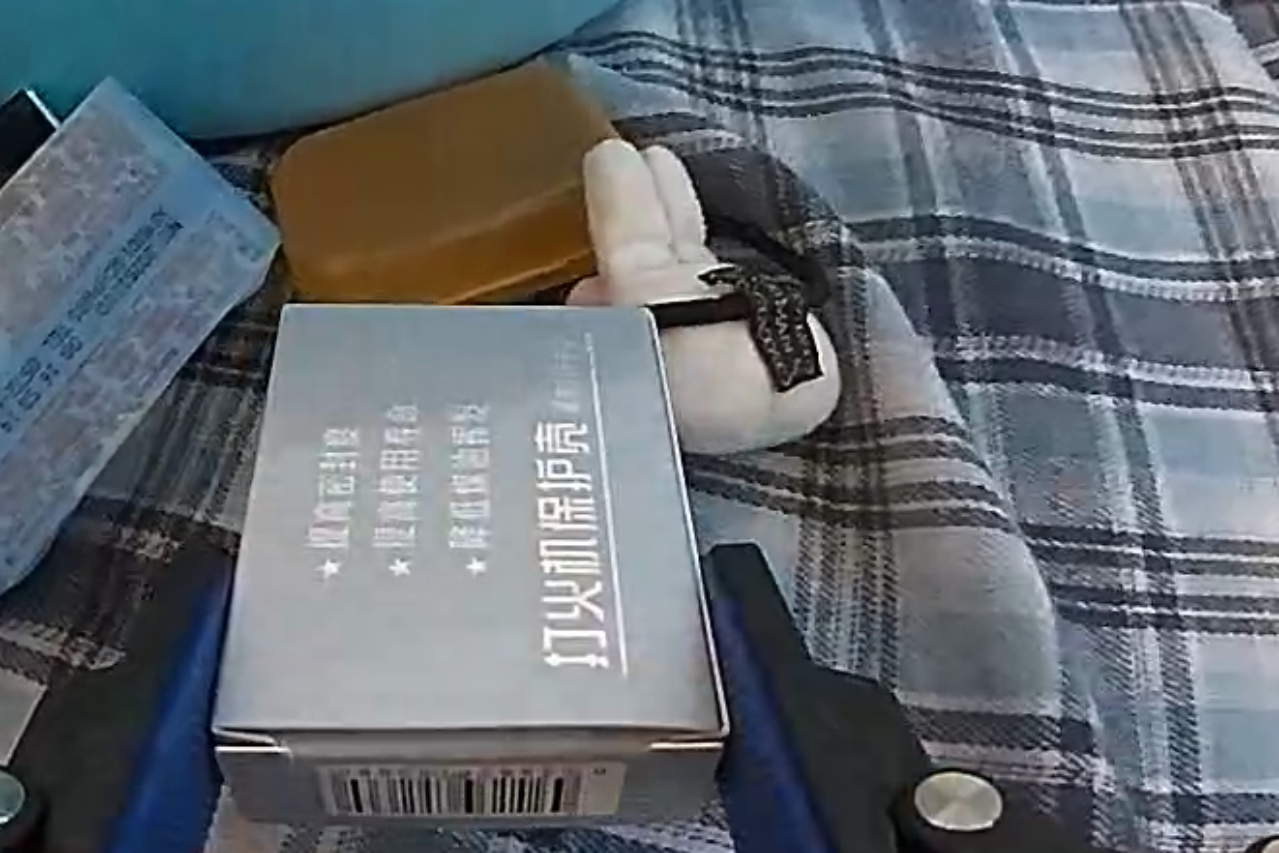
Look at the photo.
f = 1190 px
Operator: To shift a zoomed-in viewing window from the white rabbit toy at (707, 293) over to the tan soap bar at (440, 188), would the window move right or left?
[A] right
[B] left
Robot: B
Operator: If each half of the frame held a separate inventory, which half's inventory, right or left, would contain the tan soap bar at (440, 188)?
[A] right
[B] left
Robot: B
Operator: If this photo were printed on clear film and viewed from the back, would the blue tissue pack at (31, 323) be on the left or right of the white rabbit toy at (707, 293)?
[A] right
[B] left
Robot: A
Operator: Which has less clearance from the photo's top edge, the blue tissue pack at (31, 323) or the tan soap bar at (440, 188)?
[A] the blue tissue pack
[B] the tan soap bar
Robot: B
